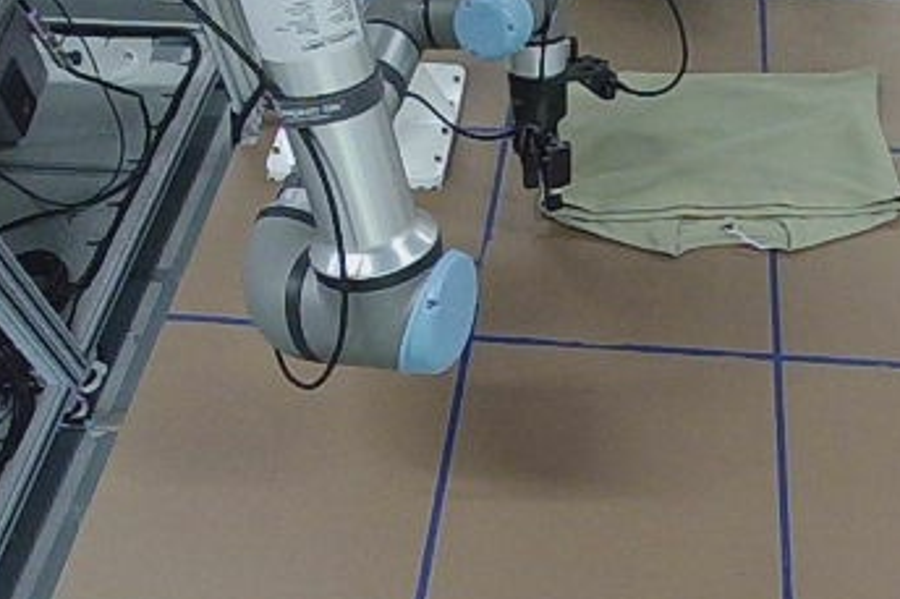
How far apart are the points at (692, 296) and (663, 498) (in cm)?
30.6
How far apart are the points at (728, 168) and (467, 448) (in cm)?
59.2
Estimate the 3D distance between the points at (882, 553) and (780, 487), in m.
0.134
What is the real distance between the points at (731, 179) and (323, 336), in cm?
74.1
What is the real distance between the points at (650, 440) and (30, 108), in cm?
218.7
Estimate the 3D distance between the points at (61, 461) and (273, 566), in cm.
130.9
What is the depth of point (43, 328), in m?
2.003
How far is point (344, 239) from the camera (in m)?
0.813
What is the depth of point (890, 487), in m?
1.129
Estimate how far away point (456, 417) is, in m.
1.180
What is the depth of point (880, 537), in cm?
109.3
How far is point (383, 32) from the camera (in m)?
1.061
